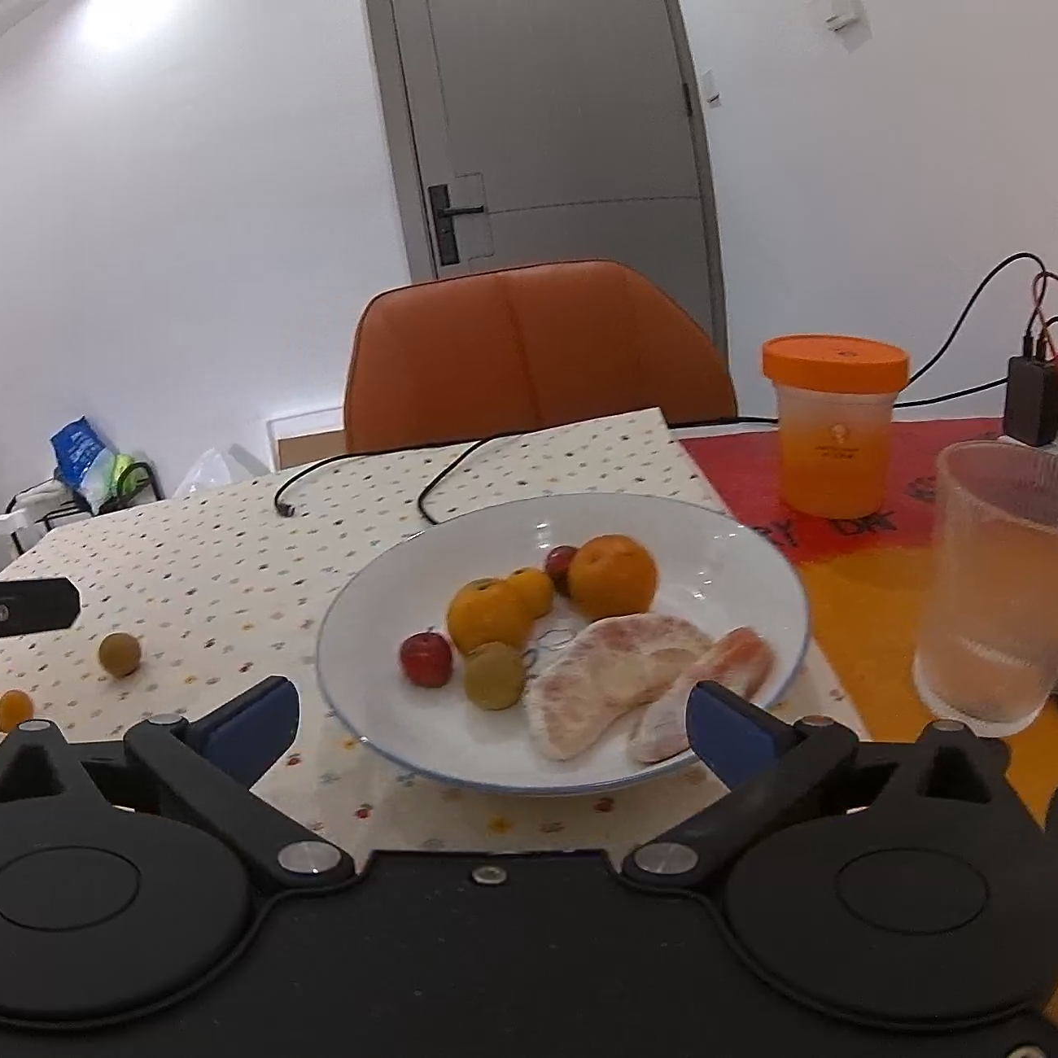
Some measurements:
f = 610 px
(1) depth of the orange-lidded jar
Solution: 324 mm
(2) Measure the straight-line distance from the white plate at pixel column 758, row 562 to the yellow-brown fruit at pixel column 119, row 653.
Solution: 346 mm
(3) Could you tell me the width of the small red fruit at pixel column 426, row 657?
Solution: 24 mm
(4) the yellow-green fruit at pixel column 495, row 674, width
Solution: 25 mm
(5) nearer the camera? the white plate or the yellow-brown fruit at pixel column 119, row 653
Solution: the white plate
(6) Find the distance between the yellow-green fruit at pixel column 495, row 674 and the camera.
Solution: 235 mm
